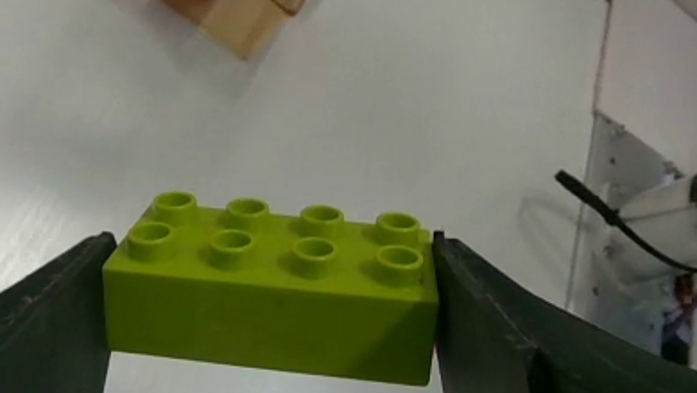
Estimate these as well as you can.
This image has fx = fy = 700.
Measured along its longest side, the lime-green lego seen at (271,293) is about 6 cm.
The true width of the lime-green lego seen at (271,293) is 3 cm.
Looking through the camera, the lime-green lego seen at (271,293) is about 13 cm away.
